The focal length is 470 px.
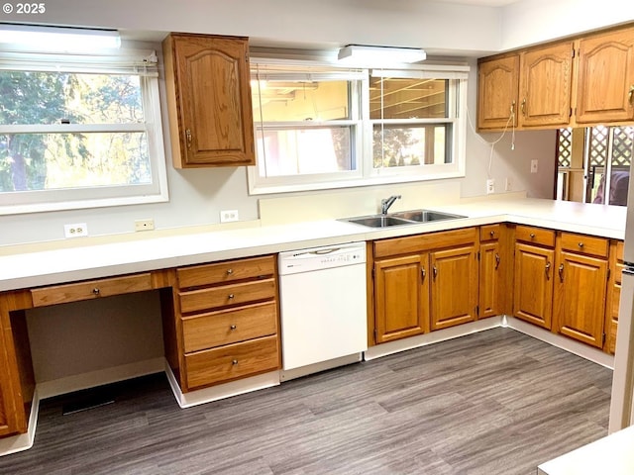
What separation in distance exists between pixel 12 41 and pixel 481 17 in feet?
10.5

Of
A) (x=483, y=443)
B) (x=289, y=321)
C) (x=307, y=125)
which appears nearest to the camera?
(x=483, y=443)

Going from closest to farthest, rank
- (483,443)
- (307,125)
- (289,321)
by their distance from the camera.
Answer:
(483,443) < (289,321) < (307,125)

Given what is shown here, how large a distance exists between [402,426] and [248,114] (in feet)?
6.69

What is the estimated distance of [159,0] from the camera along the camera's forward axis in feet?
8.82

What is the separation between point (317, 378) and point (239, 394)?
516 mm

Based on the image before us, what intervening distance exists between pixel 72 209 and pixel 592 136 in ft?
22.0

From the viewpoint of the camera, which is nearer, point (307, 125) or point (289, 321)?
point (289, 321)

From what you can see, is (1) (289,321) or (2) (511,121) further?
(2) (511,121)

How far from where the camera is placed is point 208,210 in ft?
10.8

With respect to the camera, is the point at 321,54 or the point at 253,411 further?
the point at 321,54

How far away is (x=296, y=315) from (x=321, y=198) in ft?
3.35

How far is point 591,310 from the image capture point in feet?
10.2

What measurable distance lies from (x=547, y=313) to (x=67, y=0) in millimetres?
3617

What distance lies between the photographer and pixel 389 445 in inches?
94.3

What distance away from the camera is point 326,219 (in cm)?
364

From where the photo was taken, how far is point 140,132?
10.1 feet

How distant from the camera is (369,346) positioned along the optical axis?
10.8 ft

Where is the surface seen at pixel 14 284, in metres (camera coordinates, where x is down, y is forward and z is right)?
(0.22, 2.27, -1.45)

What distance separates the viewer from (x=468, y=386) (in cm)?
294

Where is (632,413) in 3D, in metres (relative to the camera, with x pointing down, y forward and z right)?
(0.50, 1.36, 0.90)

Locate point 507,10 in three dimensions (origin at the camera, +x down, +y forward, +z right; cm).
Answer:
(-178, 372, 149)

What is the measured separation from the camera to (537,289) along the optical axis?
3.51 m
